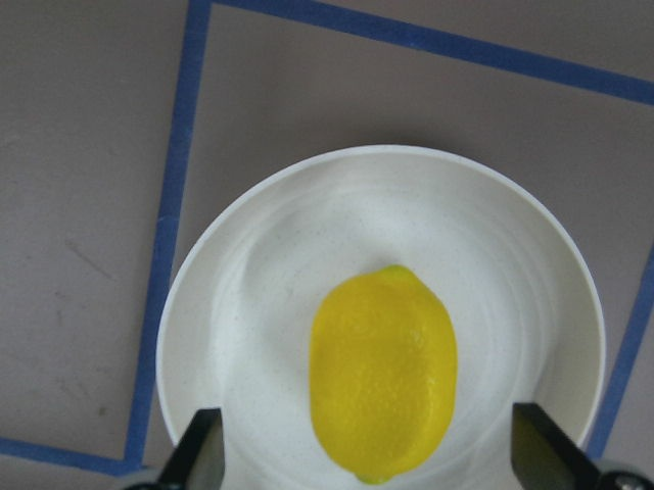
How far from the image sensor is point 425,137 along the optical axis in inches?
8.70

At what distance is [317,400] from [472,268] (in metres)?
0.096

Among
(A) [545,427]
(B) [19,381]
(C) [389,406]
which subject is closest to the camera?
(A) [545,427]

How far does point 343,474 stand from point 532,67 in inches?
8.63

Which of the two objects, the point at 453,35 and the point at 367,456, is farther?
the point at 453,35

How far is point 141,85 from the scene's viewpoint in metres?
0.215

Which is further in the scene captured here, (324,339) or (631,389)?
(631,389)

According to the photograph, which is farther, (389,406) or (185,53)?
(185,53)

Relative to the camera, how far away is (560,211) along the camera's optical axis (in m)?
0.228

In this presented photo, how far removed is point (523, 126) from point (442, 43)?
53 mm

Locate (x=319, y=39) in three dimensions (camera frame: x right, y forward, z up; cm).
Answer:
(-0.4, 21.2, 9.2)

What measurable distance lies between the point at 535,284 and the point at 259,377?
140mm

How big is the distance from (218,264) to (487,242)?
0.125m

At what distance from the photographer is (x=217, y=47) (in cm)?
21.3

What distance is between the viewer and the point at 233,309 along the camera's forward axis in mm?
229

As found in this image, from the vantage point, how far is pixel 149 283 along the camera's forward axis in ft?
0.765

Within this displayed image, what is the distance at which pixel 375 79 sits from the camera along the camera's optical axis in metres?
0.216

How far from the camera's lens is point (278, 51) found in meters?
0.213

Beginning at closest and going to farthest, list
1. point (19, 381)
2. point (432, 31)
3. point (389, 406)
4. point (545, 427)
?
point (545, 427) < point (389, 406) < point (432, 31) < point (19, 381)

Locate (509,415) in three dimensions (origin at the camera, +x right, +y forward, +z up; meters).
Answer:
(0.089, 0.234, -0.084)

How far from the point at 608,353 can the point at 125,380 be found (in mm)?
247

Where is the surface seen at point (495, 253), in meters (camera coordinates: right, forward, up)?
(0.077, 0.221, -0.004)

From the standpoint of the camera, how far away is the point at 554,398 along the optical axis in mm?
225
